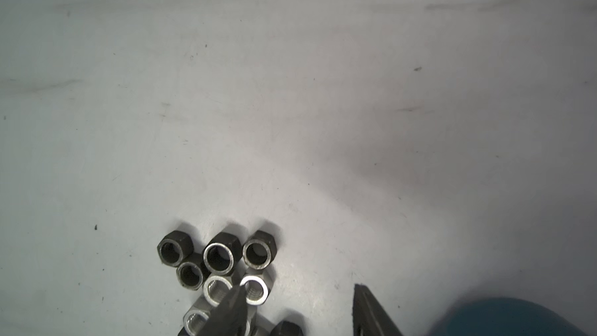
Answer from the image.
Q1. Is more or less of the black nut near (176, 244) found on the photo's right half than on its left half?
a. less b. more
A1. a.

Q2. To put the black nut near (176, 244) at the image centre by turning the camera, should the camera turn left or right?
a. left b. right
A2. a.

